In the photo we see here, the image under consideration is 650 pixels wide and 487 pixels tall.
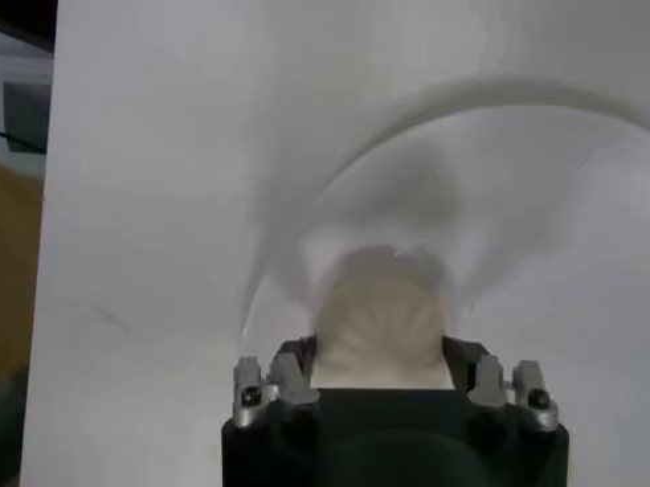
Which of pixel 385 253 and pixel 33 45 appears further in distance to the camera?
pixel 33 45

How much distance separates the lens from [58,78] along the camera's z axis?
0.279 metres

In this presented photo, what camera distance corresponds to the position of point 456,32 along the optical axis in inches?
9.98

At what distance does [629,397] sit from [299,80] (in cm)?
27.8

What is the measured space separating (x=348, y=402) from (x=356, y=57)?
0.653ft

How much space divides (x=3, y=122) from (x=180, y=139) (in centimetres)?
77.1

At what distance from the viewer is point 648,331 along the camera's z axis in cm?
24.3

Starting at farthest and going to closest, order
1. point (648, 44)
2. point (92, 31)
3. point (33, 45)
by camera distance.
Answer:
point (33, 45) → point (92, 31) → point (648, 44)

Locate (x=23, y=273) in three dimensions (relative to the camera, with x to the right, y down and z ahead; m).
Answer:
(-0.729, 0.072, 1.104)

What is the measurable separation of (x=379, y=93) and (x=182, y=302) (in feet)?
0.576

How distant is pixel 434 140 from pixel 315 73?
8.5 centimetres

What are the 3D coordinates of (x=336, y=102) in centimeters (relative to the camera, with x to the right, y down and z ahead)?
(0.8, -8.5, 26.2)

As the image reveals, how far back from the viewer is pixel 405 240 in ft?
0.820

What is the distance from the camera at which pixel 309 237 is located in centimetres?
24.1

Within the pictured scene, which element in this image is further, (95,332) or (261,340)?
(95,332)

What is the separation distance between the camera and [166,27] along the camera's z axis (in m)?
0.271

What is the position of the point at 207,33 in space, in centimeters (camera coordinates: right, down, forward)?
(-7.1, -12.7, 26.9)

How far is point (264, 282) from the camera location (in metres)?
0.243

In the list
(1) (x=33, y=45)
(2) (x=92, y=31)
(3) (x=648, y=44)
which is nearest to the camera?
(3) (x=648, y=44)

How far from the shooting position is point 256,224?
269 mm

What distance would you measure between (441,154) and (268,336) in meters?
0.141

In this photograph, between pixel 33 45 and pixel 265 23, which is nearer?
pixel 265 23

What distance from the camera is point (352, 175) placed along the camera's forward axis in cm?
23.6
